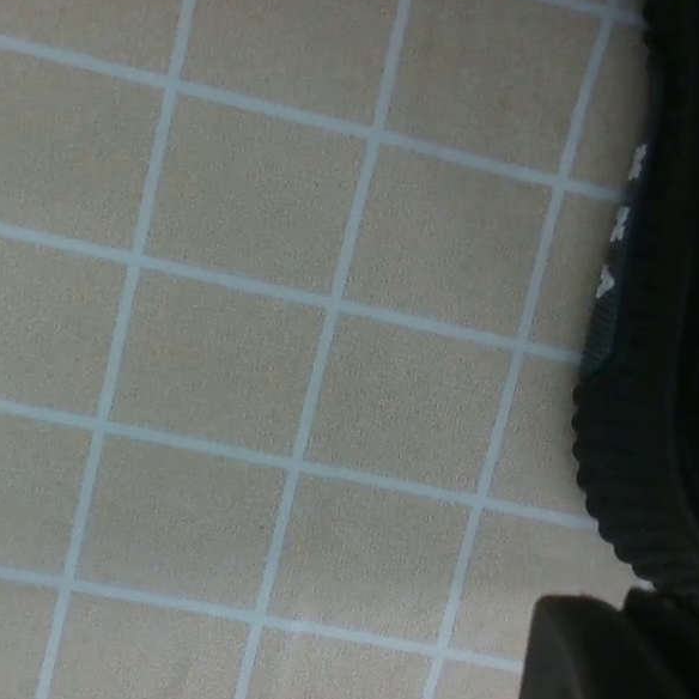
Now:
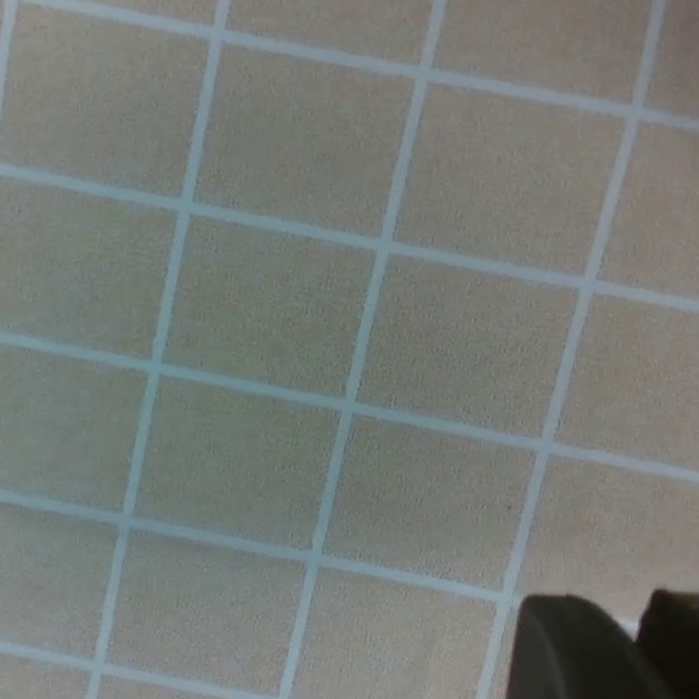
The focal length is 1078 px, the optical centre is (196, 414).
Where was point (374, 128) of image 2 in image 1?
[122, 139]
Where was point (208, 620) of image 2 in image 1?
out of view
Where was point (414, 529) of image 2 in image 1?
[168, 550]
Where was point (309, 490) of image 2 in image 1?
[59, 511]
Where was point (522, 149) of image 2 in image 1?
[269, 166]
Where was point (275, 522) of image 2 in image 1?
[25, 545]
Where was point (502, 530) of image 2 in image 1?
[254, 549]
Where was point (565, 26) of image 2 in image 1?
[309, 47]
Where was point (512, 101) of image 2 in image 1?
[259, 118]
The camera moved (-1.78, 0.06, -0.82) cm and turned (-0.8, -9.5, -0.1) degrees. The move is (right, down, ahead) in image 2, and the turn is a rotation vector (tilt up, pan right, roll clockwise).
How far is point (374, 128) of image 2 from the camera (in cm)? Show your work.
Same point in image 1: (122, 139)
Lens distortion: small
With the camera's turn undone = (122, 139) rotated by (0.8, 9.5, 0.1) degrees = (302, 122)
Shift in x = 302 - 374 = -72 px
Pixels from centre = 302 - 196 = 106 px
Depth = (focal length · move right - pixels from centre · move ahead) / shift = (1078 · (-1.78) - 106 · (-0.82)) / (-72) = (-1918.84 - (-86.92)) / (-72) = -1831.92 / (-72) = 25.4 cm
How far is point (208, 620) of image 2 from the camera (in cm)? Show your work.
Same point in image 1: out of view, so can't triangulate
Depth by eye ≈ 27.8 cm
